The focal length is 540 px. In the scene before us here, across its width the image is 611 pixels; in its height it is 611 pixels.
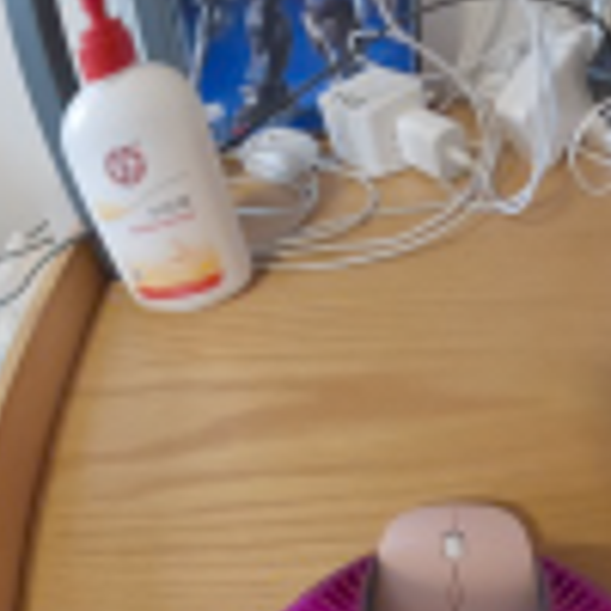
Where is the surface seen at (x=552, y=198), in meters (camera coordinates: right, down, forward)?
(0.168, -0.079, 0.340)

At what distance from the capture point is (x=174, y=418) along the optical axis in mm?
278

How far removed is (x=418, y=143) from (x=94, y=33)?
0.23 m

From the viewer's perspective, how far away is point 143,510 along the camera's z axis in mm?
243

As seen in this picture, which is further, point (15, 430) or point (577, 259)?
point (577, 259)

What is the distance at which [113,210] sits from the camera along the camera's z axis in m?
0.28

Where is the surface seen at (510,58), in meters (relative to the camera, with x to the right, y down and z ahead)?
(0.177, -0.240, 0.441)

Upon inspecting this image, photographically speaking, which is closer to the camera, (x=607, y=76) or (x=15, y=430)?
(x=15, y=430)

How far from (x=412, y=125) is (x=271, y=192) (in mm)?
117

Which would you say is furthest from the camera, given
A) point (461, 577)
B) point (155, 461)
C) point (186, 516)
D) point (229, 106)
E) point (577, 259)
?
point (229, 106)

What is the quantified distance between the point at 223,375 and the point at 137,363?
0.205 ft

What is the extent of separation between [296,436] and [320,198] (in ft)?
0.65

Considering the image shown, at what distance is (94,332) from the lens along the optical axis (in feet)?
1.14

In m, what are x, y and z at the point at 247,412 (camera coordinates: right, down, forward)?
(-0.031, 0.053, 0.270)

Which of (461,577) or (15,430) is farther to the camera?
(15,430)

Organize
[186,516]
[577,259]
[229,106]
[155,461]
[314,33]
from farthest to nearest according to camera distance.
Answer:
[229,106], [314,33], [577,259], [155,461], [186,516]

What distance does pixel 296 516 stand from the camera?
0.22 meters

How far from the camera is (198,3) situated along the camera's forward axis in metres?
0.37

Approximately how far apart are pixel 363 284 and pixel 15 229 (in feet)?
1.88

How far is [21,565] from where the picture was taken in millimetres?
232

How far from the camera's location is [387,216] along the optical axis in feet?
1.18

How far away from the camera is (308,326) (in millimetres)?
302

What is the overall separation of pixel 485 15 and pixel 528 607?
471 mm
